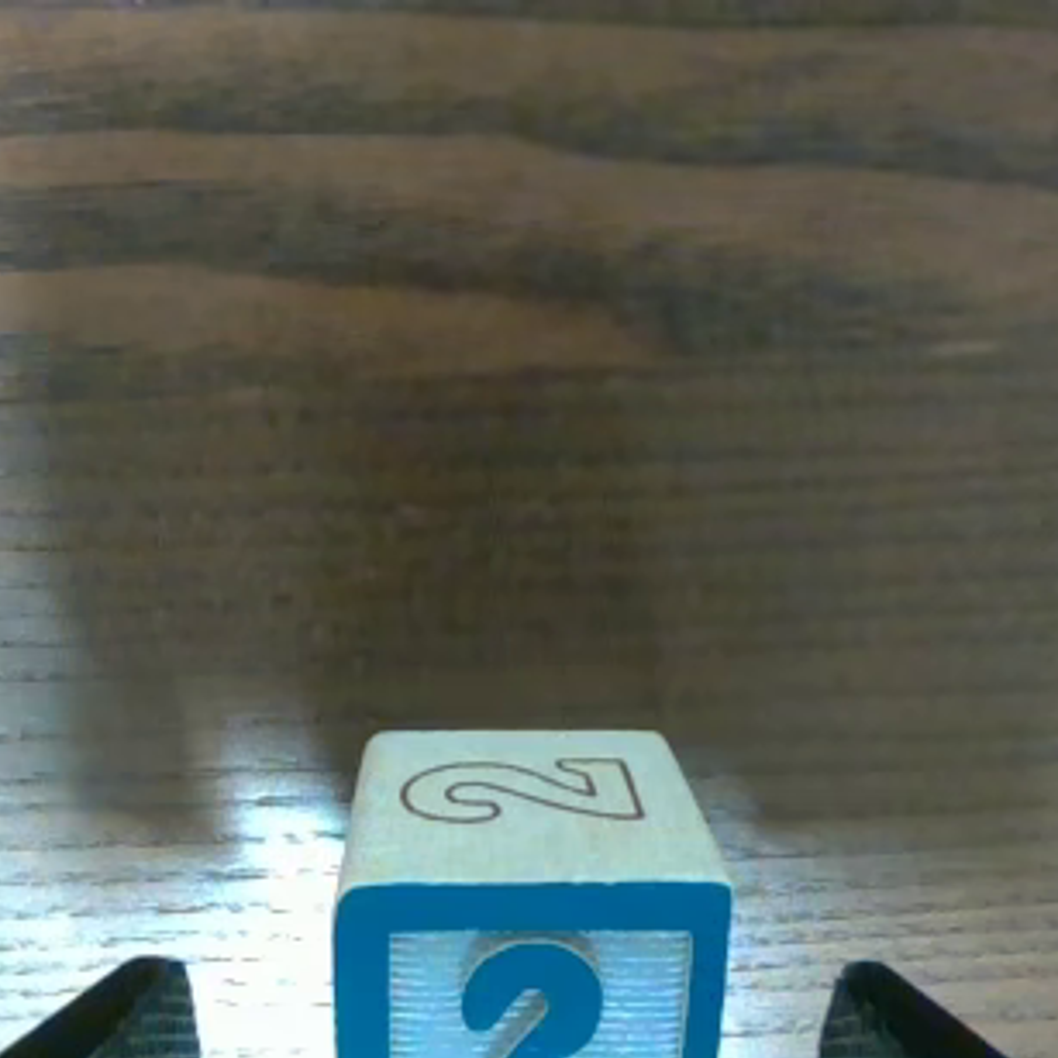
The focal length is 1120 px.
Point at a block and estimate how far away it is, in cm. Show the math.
Position in the image: (532, 897)
Opposite edges: (336, 968), (725, 968)
Apparent span = 725 − 336 = 389 px
True span ≈ 2.9 cm
Distance from the camera = focal length × true span / apparent span = 1120 × 2.9 / 389 = 8.3 cm
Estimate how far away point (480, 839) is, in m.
0.087
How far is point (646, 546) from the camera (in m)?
0.107
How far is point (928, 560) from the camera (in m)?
0.109
